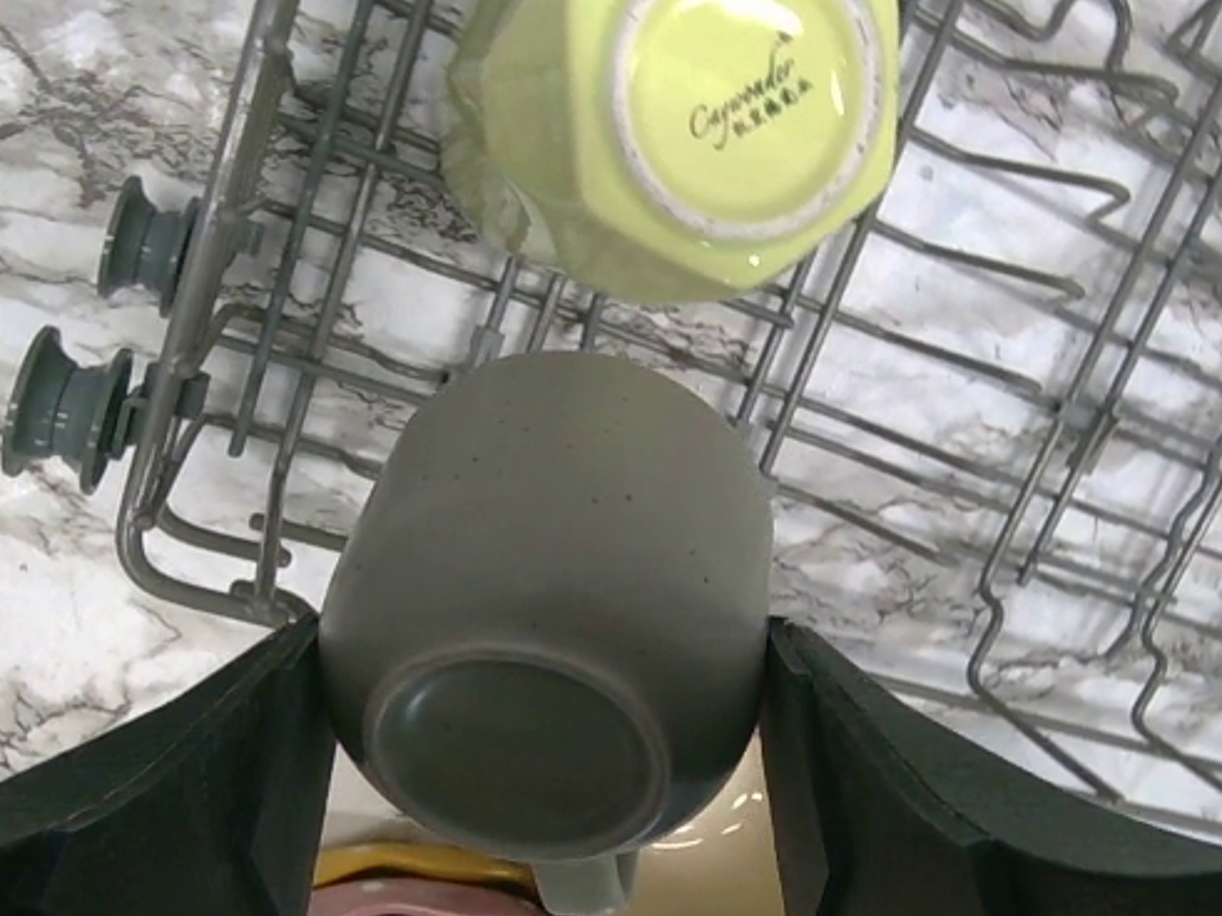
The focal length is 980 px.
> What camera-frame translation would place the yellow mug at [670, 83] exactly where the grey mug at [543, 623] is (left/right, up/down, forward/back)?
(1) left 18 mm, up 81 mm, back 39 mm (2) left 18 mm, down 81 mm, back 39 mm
2
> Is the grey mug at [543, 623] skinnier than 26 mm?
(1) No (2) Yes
1
